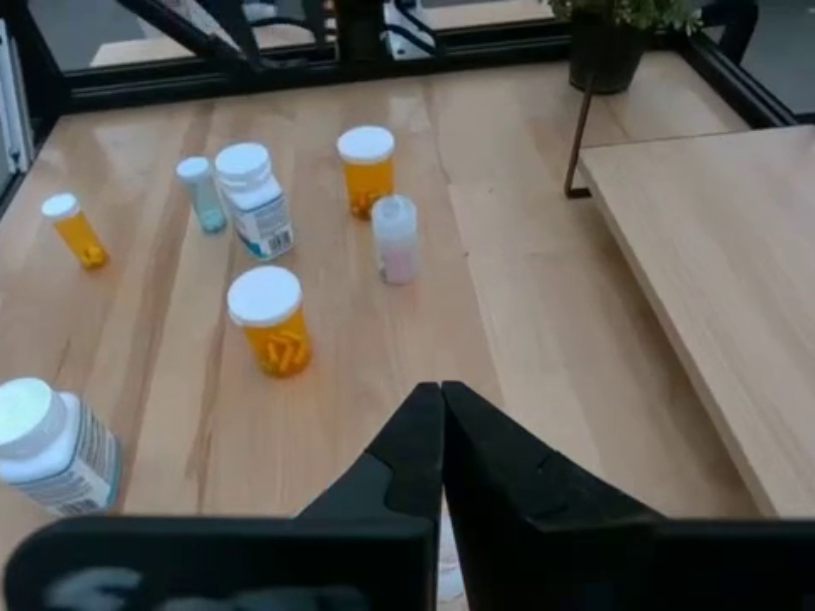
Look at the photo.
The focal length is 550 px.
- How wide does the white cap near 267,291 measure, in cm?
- about 4.5 centimetres
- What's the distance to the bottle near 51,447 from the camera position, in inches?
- about 11.0 inches
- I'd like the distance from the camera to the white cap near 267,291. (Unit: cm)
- about 33.8 centimetres
